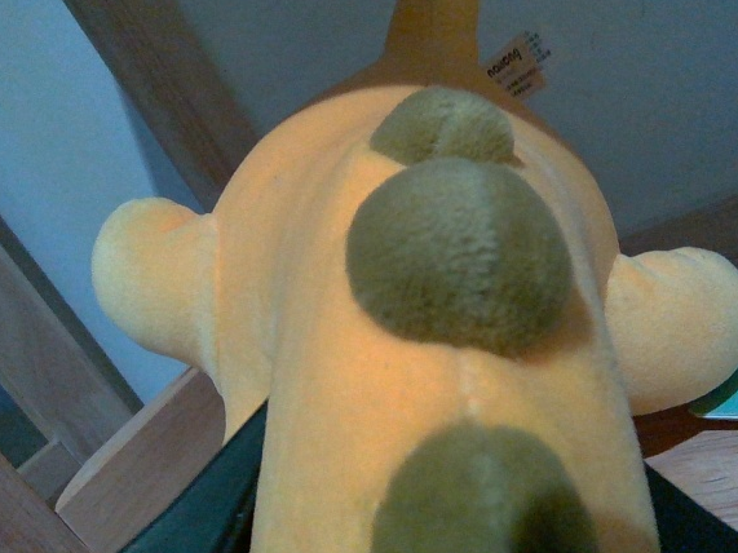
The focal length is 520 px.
Between the yellow-orange plush toy at (339, 353) and the spot at pixel (403, 146), the distance is 1.2 inches.
The estimated depth of the yellow-orange plush toy at (339, 353) from the camera is 2.5 inches.
The range from the camera to the spot at pixel (253, 333) is 4.3 inches.
Between the spot at pixel (637, 464) and the spot at pixel (215, 490), the distance is 2.2 inches.
